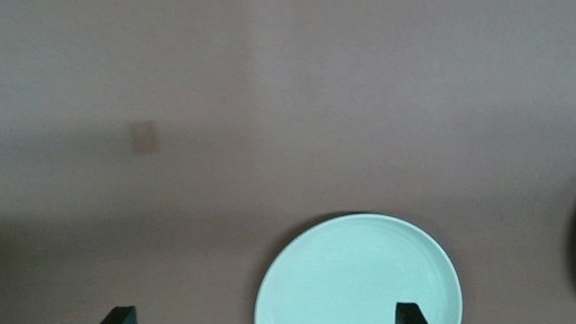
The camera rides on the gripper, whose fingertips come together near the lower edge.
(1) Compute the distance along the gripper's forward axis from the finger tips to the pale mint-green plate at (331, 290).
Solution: About 251 millimeters along the axis.
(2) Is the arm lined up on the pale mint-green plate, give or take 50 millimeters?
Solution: No.
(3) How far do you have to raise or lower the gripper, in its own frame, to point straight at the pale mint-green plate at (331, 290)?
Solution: Shift 97 millimeters down.
